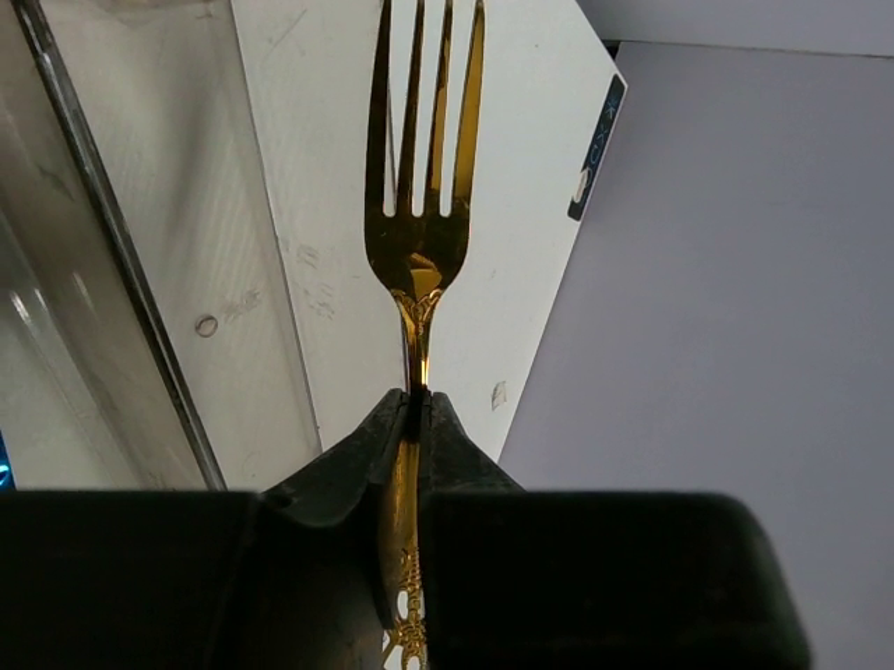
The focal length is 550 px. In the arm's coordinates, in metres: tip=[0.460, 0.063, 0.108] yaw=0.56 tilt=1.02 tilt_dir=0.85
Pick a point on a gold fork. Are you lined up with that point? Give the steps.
Gold fork: at (429, 210)
Spot straight below the gripper: (202, 303)
Gap right in the picture ~ 0.011 m
Gap up in the picture ~ 0.051 m
Picture right, in the arm's axes = (cos(yaw), sin(yaw)) = (cos(0.56), sin(0.56)) = (0.847, 0.531)
Picture up, in the arm's axes = (-sin(yaw), cos(yaw)) = (-0.531, 0.847)
Move = gap right * picture right + gap up * picture up = 0.011 * (0.847, 0.531) + 0.051 * (-0.531, 0.847) = (-0.018, 0.049) m
Goal = tip + move = (0.460, 0.063) + (-0.018, 0.049) = (0.442, 0.112) m
Distance to move = sqrt((-0.018)**2 + 0.049**2) = 0.052 m
Lined up (within 0.02 m)? 0.052 >= 0.02, so no
